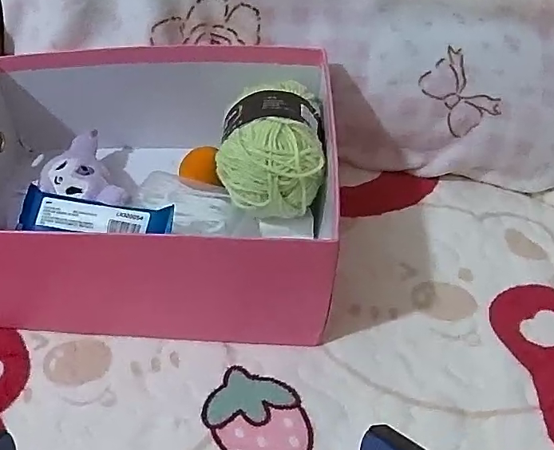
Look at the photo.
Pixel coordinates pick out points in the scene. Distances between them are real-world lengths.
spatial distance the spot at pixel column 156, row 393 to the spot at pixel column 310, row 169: 18.9 centimeters
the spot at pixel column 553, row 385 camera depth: 38.4 centimeters
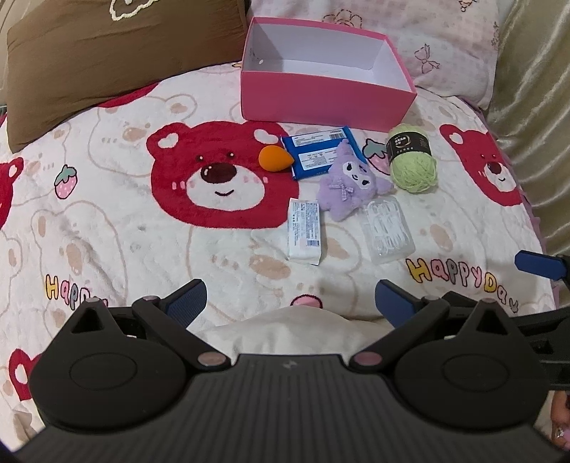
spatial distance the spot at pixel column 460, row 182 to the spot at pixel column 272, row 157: 37.3 centimeters
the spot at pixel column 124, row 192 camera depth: 37.4 centimeters
